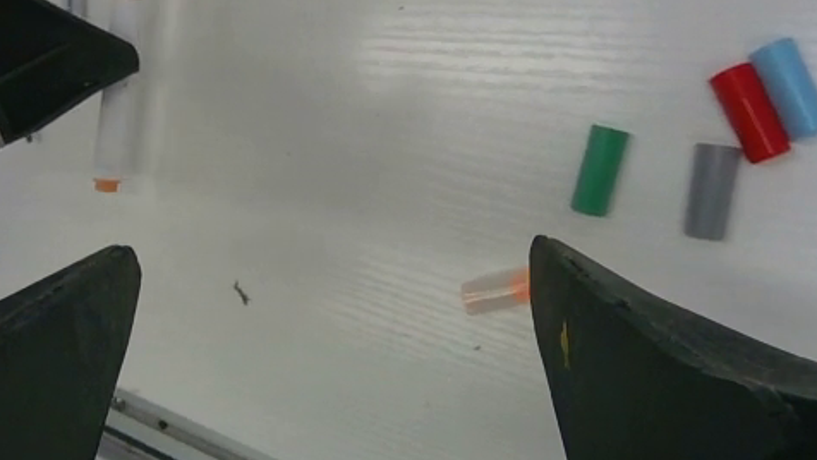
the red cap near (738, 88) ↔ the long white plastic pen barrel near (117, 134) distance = 0.264 m
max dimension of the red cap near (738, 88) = 0.029 m
